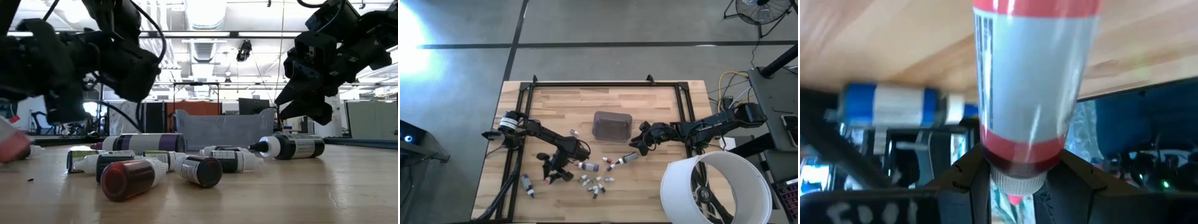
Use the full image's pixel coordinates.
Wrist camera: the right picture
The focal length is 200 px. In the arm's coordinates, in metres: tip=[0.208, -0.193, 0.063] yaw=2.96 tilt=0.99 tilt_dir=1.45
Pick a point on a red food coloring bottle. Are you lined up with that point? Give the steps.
Red food coloring bottle: at (1033, 87)
Where the gripper would land, going straight down: (1006, 44)
Error right in the image ≈ 0.001 m
Error up in the image ≈ 0.058 m, after correcting for the viewing angle (in raw pixels, the point is below the landing spot)
Image right, in the arm's axes = (cos(yaw), sin(yaw)) = (cos(2.96), sin(2.96)) = (-0.984, 0.181)
Image up, in the arm's axes = (-sin(yaw), cos(yaw)) = (-0.181, -0.984)
Move = error right × image right + error up × image up = 0.001 × (-0.984, 0.181) + 0.058 × (-0.181, -0.984) = (-0.011, -0.057) m
New position = tip + move = (0.208, -0.193) + (-0.011, -0.057) = (0.197, -0.250) m
Distance to move = √((-0.011)² + (-0.057)²) = 0.058 m
Lined up (within 0.02 m)? 0.058 ≥ 0.02, so no
